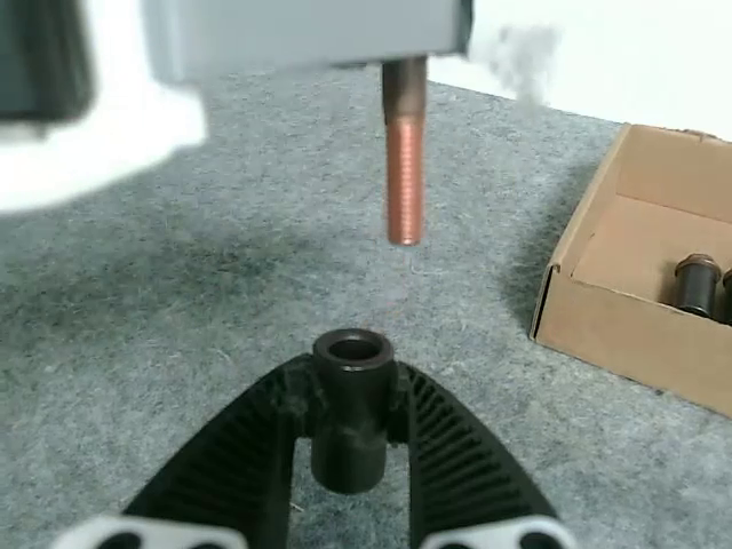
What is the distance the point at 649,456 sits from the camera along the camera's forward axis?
208 mm

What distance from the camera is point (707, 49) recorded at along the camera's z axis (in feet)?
1.199

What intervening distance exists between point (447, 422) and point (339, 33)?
7.2cm

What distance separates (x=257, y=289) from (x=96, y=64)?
239mm

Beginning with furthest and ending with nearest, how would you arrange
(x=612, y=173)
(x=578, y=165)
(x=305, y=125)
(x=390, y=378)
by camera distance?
(x=305, y=125) > (x=578, y=165) > (x=612, y=173) > (x=390, y=378)

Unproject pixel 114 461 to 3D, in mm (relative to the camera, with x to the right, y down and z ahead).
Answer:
(-110, 77, 215)

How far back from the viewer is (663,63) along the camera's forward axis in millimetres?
386

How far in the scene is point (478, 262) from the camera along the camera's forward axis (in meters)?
0.302

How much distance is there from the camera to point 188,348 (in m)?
0.260

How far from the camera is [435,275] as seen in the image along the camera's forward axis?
0.968 ft

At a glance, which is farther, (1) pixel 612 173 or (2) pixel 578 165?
(2) pixel 578 165

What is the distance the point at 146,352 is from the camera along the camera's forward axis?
25.8cm

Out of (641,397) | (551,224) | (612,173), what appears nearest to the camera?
(641,397)

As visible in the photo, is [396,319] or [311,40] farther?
[396,319]

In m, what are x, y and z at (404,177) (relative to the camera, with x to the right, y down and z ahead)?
(0.005, -0.021, 0.113)

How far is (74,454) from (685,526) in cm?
24.2

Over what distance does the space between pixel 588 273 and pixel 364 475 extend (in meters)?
0.214

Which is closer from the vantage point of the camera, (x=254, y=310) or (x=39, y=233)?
(x=254, y=310)

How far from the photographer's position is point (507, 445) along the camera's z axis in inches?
8.43

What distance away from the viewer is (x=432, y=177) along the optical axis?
14.67 inches

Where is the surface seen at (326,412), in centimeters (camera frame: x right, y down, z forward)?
(-1.1, 2.9, 11.1)

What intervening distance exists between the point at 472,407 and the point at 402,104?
15.7 centimetres

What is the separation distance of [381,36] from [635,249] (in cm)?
26.8
